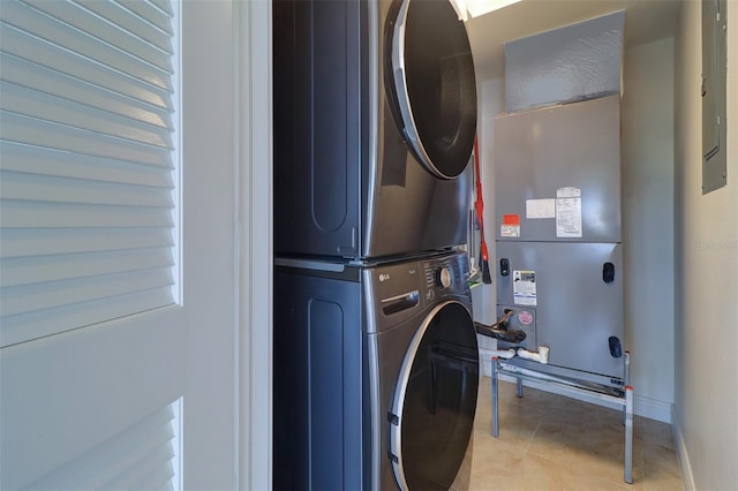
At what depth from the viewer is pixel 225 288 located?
53 centimetres

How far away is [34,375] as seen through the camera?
29 cm

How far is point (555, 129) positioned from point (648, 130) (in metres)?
0.74

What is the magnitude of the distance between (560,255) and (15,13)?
6.88ft

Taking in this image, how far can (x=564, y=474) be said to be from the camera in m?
1.68

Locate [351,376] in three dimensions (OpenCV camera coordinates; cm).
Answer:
(-4, 28, 74)

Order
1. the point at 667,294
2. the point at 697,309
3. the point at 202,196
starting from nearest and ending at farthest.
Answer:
1. the point at 202,196
2. the point at 697,309
3. the point at 667,294

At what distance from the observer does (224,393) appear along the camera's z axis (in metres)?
0.52

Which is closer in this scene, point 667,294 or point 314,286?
point 314,286

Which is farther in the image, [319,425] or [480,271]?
[480,271]

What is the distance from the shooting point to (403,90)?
741 mm

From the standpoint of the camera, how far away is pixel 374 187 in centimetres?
73

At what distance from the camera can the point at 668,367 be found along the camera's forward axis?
2098 mm

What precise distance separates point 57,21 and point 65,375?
0.32 meters

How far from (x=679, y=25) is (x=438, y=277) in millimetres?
2058

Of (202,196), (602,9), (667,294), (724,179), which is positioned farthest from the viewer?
(667,294)

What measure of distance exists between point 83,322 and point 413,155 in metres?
0.68

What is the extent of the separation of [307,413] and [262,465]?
221 millimetres

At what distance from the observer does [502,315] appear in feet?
6.68

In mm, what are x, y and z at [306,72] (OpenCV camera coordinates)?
(-148, -408, 820)

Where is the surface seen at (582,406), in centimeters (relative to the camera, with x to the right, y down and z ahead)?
(141, 106, 229)

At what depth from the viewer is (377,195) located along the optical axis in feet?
2.40

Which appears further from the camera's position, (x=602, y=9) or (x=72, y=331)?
(x=602, y=9)
